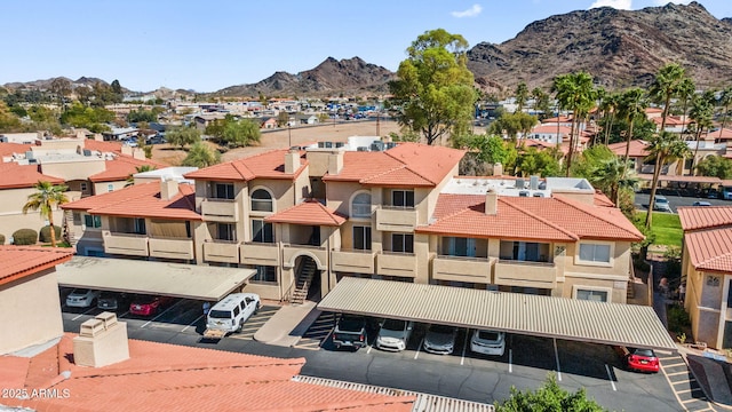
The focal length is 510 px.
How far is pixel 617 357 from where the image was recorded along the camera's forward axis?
28.2m

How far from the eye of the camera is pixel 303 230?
3731 cm

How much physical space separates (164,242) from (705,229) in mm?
37181

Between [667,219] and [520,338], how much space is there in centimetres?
4108

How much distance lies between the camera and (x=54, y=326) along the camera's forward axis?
18672 mm

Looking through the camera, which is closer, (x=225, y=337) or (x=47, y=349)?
(x=47, y=349)

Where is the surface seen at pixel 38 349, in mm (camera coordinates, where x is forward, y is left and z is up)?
(17547, 11230, -4919)

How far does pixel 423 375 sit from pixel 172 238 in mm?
21864

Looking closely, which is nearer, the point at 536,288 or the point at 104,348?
the point at 104,348

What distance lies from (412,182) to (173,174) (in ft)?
88.3

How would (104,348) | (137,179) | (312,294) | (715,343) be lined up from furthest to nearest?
(137,179) → (312,294) → (715,343) → (104,348)

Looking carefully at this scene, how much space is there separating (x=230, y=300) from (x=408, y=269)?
11.7 m

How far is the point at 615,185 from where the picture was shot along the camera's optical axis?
46.3m

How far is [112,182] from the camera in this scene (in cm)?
5603

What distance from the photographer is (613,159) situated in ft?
154

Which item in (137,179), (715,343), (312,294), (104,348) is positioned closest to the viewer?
(104,348)

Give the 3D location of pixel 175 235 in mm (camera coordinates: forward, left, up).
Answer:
(38156, 14192, -2173)

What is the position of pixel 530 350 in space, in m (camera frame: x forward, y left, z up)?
(29.05, -9.31, -8.21)

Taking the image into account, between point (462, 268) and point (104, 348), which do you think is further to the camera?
point (462, 268)

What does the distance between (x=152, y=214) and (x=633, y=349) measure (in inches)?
1273

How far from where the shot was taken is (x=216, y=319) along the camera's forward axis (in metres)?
31.0

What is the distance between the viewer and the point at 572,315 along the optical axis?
91.0ft

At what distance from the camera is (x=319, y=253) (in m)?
35.4
